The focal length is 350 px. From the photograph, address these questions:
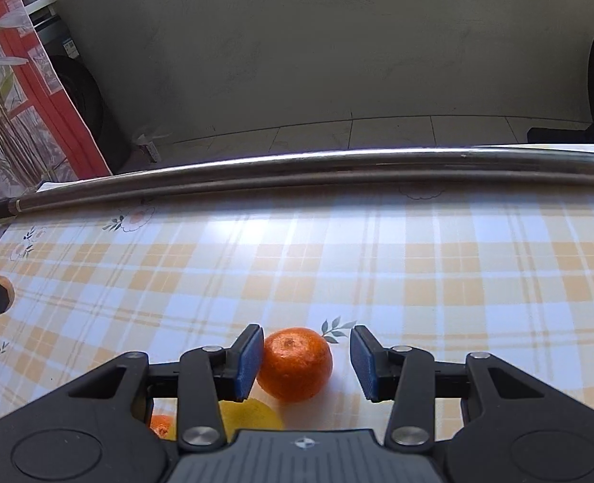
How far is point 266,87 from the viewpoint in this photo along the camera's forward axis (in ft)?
4.115

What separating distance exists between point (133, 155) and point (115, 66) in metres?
0.443

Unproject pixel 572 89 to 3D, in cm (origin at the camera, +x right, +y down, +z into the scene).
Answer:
(99.0, -55.5, 90.9)

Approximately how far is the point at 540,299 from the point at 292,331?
0.477 feet

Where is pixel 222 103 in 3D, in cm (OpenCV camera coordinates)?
(-30.3, -55.3, 133.8)

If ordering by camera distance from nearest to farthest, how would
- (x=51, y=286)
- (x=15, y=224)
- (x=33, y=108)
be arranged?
(x=51, y=286) < (x=15, y=224) < (x=33, y=108)

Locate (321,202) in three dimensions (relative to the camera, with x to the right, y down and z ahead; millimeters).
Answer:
(19, -30, 274)

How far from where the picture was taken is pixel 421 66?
41.69 inches

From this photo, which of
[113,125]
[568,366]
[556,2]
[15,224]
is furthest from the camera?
[113,125]

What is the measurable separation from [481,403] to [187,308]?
20.9cm

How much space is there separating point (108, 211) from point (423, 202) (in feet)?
1.049

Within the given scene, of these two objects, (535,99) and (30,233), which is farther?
(535,99)

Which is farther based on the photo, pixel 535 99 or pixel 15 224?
pixel 535 99

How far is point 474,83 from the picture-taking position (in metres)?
1.045

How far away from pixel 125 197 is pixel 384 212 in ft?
0.867

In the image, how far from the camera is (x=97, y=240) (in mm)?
320

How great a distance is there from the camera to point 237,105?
133.2cm

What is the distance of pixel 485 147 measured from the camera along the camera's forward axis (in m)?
0.239

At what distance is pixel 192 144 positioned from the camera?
1472 mm

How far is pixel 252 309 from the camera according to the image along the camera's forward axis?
0.222m

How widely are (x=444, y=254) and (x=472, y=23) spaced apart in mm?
1092

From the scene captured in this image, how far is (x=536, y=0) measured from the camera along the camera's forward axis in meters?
0.744

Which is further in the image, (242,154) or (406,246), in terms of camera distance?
(242,154)
